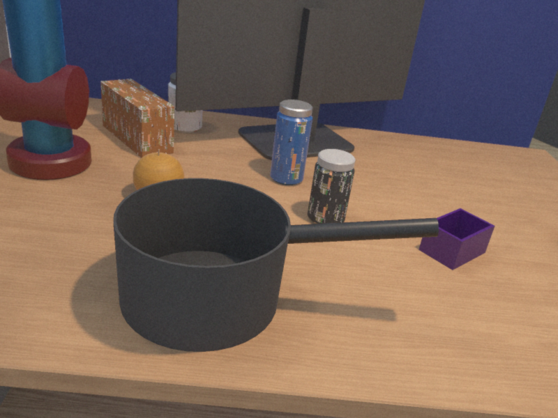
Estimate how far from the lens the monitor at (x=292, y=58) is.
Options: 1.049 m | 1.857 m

1.049 m

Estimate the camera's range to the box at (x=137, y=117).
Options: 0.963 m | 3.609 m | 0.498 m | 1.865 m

0.963 m

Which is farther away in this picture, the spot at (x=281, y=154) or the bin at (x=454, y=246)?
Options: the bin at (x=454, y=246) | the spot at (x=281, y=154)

the spot at (x=281, y=154)

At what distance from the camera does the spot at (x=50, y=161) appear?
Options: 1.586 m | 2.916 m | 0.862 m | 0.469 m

0.862 m

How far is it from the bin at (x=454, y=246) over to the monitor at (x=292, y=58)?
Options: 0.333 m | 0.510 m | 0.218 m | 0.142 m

0.510 m

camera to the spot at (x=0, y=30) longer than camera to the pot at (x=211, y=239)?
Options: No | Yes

Yes

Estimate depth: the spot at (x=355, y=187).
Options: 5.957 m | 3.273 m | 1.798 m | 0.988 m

0.988 m

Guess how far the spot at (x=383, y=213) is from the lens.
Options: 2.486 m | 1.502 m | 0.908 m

0.908 m

